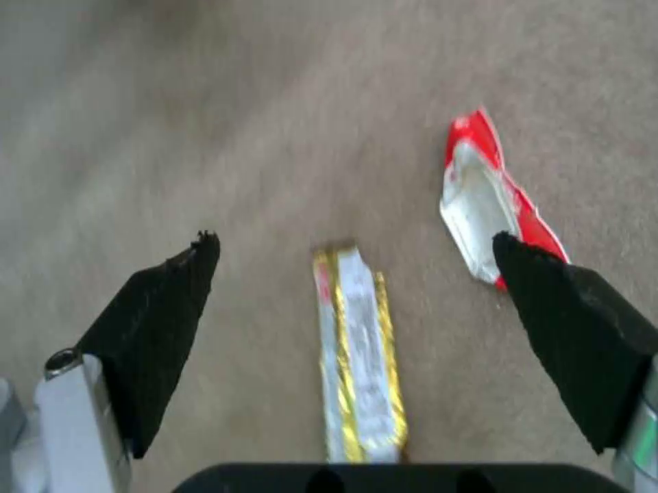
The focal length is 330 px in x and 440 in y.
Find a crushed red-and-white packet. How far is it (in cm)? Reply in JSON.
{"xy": [491, 199], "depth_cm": 32.3}
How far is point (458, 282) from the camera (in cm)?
35.3
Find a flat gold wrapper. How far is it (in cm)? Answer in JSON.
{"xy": [360, 355], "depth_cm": 32.5}
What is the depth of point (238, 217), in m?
0.40
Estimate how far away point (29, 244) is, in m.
0.41
